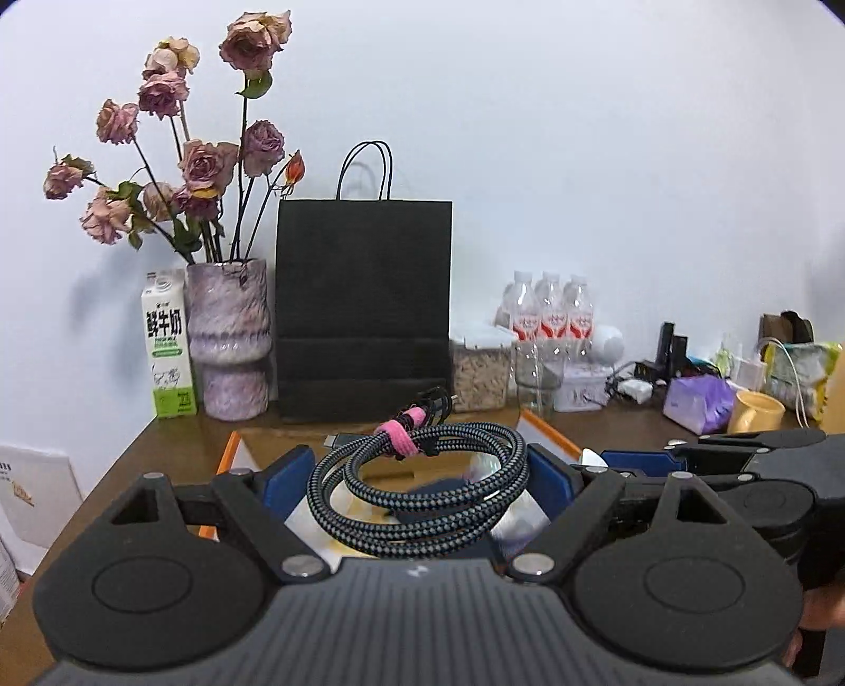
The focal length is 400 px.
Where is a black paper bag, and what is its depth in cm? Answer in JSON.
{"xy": [365, 311], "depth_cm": 56.7}
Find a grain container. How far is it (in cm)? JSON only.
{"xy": [478, 374], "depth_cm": 62.5}
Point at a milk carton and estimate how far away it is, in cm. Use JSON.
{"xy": [167, 343], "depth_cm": 52.7}
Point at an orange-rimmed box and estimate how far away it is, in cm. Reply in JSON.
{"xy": [550, 430], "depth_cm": 40.8}
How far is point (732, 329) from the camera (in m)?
0.867
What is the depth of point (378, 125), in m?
0.599
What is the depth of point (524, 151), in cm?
65.4
